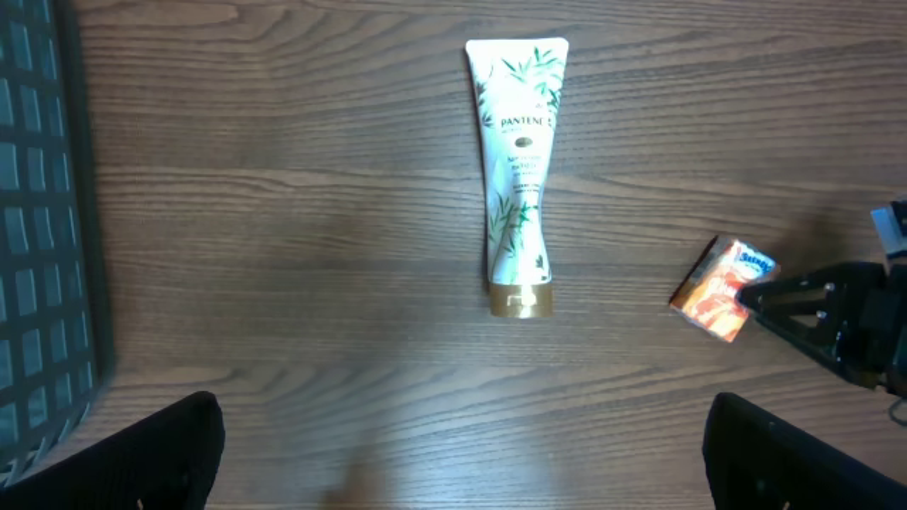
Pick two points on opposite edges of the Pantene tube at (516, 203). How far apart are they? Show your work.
True span ≈ 20.9 cm
Edges: (516, 40), (516, 316)
Apparent span = 316 − 40 = 276 px
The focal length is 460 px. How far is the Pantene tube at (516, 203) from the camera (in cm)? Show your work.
Distance from the camera = focal length × true span / apparent span = 460 × 20.9 / 276 = 34.8 cm
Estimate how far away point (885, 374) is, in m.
0.291
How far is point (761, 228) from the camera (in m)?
0.395
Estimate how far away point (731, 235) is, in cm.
39.4
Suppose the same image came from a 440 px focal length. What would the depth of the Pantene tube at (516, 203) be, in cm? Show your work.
Distance from the camera = focal length × true span / apparent span = 440 × 20.9 / 276 = 33.3 cm
